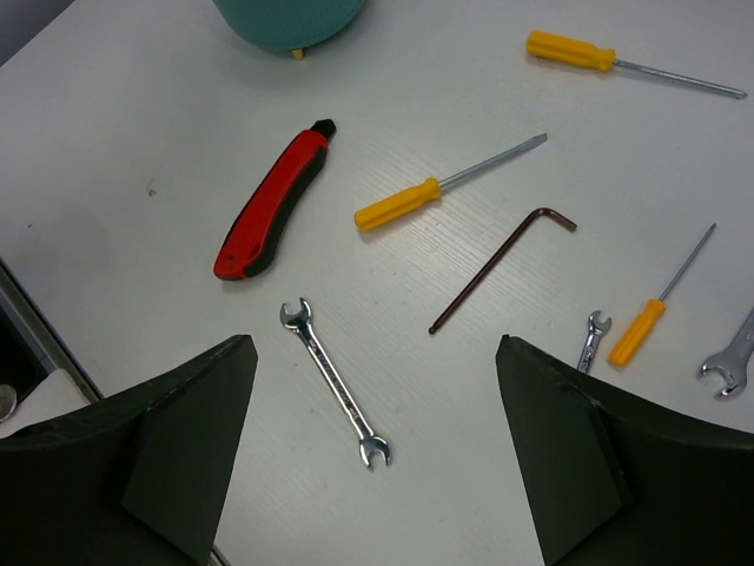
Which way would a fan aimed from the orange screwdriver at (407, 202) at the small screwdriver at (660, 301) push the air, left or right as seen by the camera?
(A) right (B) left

A

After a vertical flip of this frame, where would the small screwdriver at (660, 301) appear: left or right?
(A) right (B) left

A

